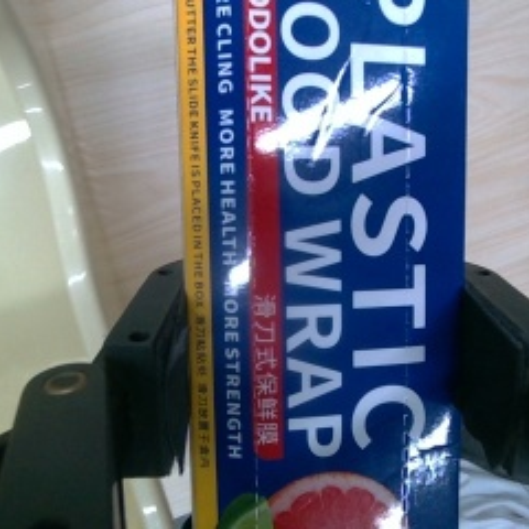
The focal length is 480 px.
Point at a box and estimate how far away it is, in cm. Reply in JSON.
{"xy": [325, 82], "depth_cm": 8.3}
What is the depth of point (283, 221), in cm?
8.5
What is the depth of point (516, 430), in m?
0.073
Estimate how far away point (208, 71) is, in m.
0.082
